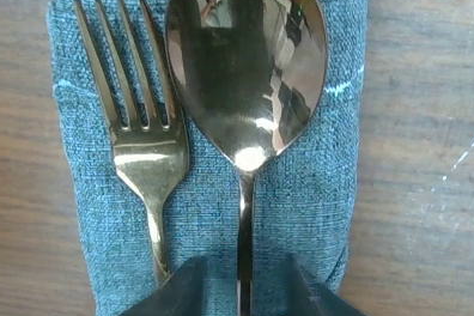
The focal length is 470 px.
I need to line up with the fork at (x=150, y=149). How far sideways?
Left: 1.1 inches.
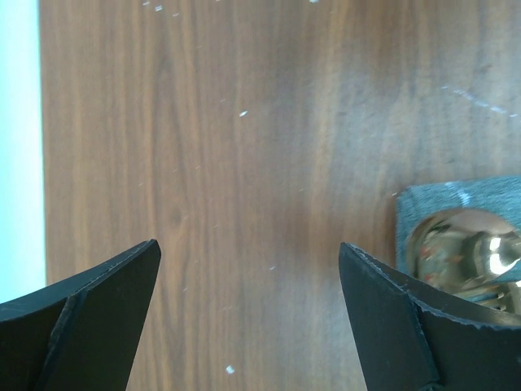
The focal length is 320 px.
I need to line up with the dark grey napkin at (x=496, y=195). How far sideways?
Right: 4.7 inches.
